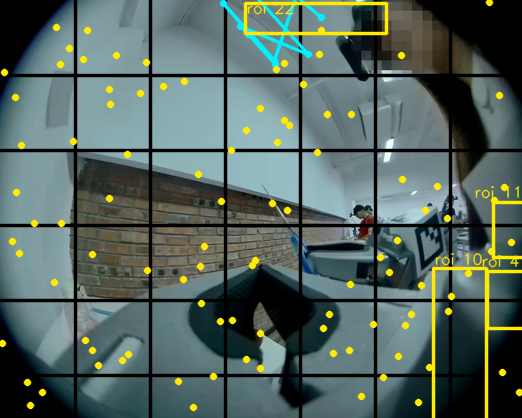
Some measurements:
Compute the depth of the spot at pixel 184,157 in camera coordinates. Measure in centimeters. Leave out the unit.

53.8

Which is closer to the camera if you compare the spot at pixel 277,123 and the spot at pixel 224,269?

spot at pixel 224,269

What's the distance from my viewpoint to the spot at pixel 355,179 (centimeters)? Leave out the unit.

371.4

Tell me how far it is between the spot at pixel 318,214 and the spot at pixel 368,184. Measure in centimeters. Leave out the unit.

311.6

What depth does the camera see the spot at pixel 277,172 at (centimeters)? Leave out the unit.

108.2

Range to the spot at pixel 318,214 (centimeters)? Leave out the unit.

209.5

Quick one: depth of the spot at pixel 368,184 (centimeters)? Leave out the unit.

339.1

